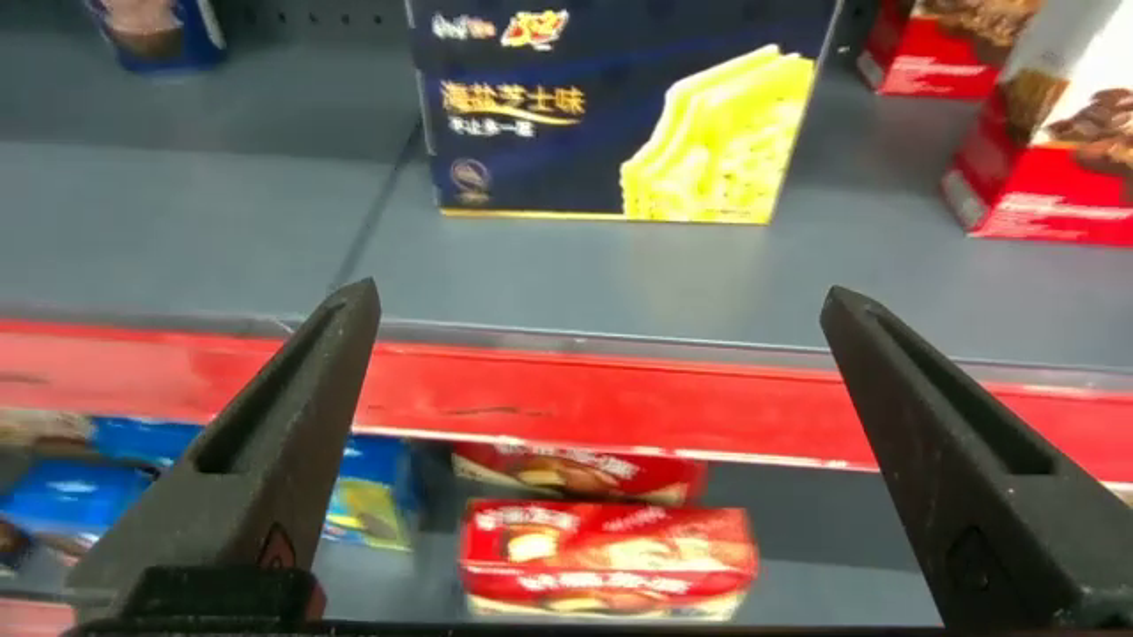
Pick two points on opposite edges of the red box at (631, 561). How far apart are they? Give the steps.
Physical span ≈ 26.2 cm
Opposite edges: (460, 555), (756, 566)
Span in the image = √((756 - 460)² + (566 - 555)²) = 296 px
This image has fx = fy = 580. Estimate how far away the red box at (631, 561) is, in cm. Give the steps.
Distance from the camera = focal length · physical span / span in the image = 580 · 26.2 / 296 = 51.3 cm
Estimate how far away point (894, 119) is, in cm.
36.7
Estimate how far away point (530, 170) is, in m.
0.28
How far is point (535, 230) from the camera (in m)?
0.29
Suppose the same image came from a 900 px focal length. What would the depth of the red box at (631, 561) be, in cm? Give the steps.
Distance from the camera = focal length · physical span / span in the image = 900 · 26.2 / 296 = 79.7 cm
